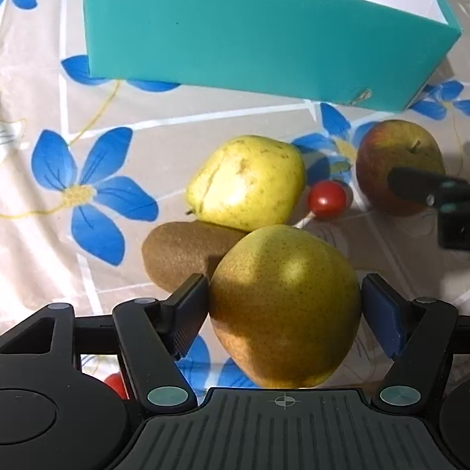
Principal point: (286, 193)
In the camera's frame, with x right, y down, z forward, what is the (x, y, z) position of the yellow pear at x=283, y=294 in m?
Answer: (0.000, 0.033, 0.117)
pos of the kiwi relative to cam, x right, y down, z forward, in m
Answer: (-0.054, 0.034, 0.196)
